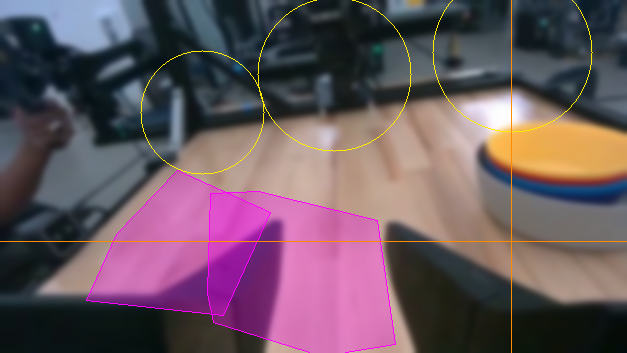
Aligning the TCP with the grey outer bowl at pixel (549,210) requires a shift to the right.
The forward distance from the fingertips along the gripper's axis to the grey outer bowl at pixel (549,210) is 0.141 m.
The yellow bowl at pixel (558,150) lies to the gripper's right.
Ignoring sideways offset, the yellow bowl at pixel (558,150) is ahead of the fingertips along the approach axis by 0.234 m.
